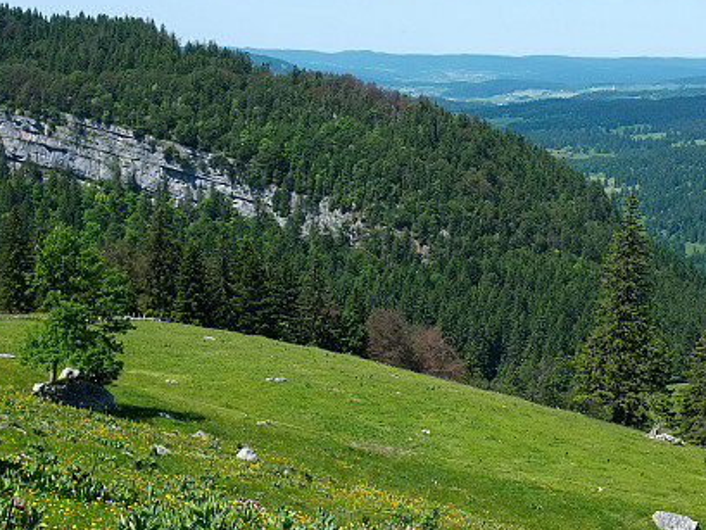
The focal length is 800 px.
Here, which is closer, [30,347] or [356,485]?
[356,485]

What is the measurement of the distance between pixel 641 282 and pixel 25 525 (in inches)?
2664

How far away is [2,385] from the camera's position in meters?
41.1

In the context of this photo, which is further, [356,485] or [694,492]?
[694,492]

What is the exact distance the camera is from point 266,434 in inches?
1623

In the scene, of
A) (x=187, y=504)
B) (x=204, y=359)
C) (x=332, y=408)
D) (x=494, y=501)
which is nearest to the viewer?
(x=187, y=504)

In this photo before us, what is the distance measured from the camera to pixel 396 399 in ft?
185

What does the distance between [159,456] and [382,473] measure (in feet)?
41.8

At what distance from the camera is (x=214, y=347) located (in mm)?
67969

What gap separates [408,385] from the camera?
62850 millimetres

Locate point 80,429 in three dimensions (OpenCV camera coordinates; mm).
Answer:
(-8996, 5465, 28975)

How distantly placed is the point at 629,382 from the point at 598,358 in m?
3.63

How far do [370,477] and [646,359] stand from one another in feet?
143

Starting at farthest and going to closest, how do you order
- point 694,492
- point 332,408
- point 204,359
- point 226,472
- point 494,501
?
point 204,359 > point 332,408 > point 694,492 > point 494,501 > point 226,472

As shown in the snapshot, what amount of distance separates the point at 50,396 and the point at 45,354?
1964 mm

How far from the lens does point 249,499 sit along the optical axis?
895 inches

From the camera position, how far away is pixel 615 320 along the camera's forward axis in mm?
72706

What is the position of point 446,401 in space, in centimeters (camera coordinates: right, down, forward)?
(693, 995, 5859)

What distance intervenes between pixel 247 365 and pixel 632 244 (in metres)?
36.6

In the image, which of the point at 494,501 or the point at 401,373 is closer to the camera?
the point at 494,501

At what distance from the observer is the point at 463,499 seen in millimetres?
35600

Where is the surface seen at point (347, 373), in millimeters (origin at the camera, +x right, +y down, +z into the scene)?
(-192, 8451, 63680)

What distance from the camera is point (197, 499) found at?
1909 centimetres
